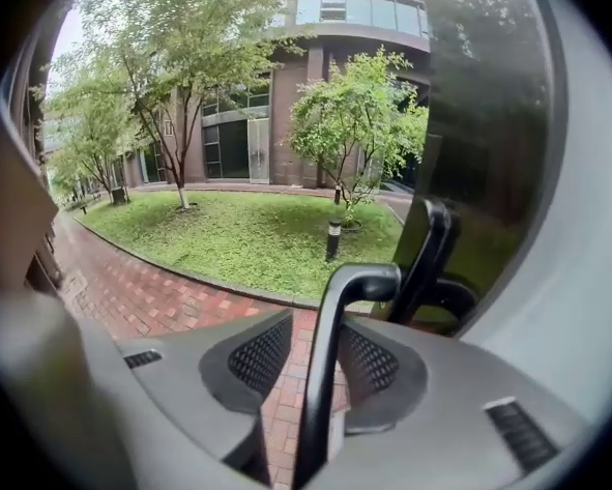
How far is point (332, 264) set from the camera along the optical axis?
1.853 metres

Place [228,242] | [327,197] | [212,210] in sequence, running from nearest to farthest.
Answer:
1. [228,242]
2. [212,210]
3. [327,197]

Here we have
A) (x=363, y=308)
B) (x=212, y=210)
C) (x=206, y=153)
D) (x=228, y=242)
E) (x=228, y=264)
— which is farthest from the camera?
(x=206, y=153)

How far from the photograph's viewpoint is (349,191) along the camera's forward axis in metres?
2.519

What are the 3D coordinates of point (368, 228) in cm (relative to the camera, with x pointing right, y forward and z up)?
(115.3, 272.9, 30.1)

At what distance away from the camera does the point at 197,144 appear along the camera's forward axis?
5.243 meters

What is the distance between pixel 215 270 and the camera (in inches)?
66.58

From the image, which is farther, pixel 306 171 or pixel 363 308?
pixel 306 171

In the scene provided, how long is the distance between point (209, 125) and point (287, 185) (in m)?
4.497

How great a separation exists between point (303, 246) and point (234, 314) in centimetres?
125.7

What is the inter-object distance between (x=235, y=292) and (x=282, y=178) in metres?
5.282

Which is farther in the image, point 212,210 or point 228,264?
point 212,210

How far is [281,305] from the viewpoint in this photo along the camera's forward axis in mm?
1387

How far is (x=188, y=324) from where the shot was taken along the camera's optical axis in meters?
1.115

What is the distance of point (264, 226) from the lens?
8.774ft

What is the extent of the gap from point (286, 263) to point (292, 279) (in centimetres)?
26.8

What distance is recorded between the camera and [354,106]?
125.3 centimetres

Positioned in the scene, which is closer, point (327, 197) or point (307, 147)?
point (307, 147)

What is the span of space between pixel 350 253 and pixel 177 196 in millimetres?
5811

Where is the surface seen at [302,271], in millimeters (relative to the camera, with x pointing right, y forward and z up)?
(-36, 1745, -305)

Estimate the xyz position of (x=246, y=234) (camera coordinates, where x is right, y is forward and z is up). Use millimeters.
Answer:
(-950, 2414, 160)

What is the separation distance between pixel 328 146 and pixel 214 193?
14.564ft

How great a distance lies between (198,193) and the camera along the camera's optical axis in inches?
180.75
